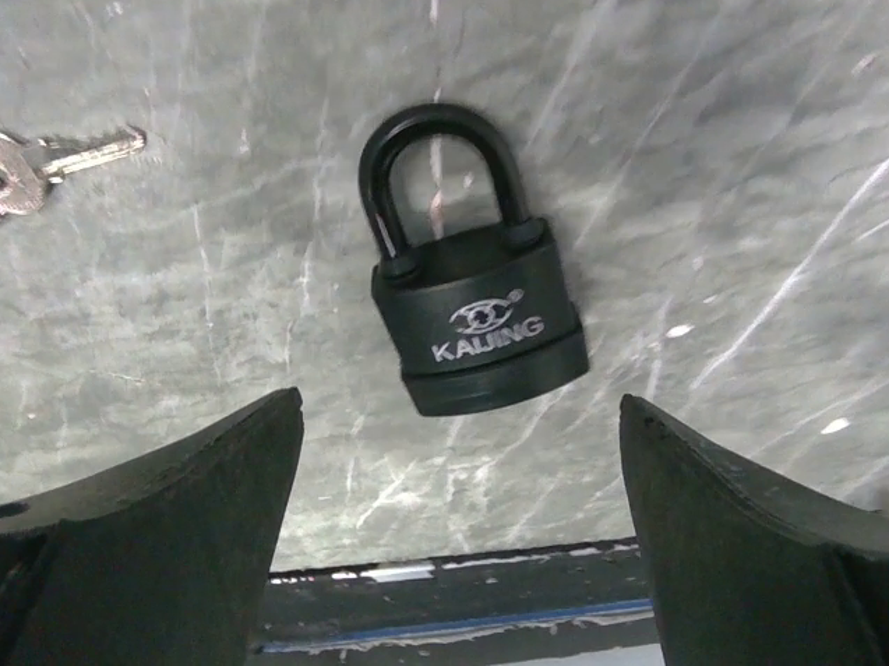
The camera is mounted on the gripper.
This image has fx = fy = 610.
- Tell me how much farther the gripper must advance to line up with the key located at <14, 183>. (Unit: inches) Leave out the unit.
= 1.7
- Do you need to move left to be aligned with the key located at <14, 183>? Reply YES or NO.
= YES
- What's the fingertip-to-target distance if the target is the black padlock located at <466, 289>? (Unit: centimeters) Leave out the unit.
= 3.1
